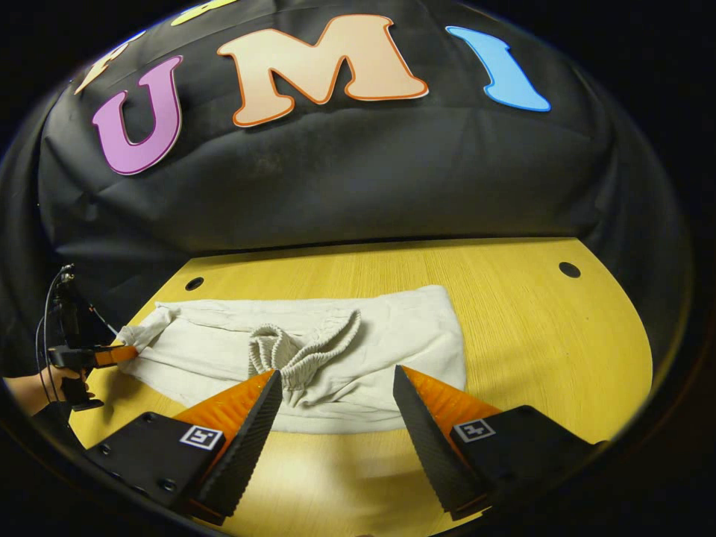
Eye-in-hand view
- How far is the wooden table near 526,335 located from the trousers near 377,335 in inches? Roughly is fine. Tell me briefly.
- Straight line: 9 inches.
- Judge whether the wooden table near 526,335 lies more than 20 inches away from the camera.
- No
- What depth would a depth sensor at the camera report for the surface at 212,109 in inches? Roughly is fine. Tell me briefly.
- It's 11 inches away.
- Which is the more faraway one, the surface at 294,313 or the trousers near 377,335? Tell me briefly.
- The surface at 294,313 is farther.
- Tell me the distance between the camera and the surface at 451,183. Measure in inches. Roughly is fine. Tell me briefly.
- Roughly 17 inches from the viewpoint.
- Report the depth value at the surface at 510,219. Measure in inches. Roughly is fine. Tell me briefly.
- Roughly 18 inches.
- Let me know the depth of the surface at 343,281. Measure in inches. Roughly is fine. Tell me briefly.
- The camera is 17 inches from the surface at 343,281.
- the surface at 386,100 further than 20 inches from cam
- No
